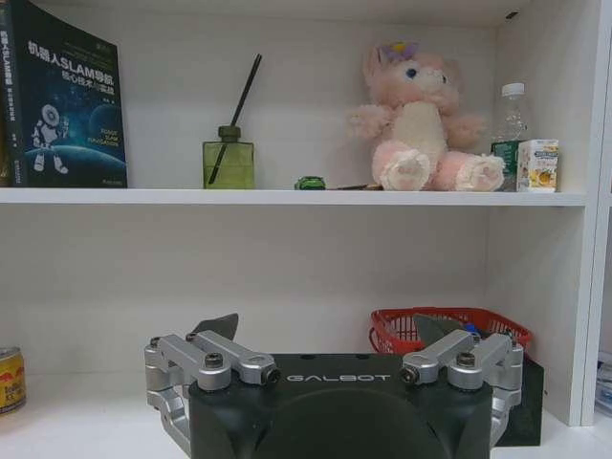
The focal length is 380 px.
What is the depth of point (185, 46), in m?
0.68
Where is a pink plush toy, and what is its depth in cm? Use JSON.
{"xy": [413, 121], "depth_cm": 61.8}
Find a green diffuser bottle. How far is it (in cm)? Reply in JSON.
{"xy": [228, 160], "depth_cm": 67.3}
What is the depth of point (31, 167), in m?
0.51
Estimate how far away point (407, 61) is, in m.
0.64
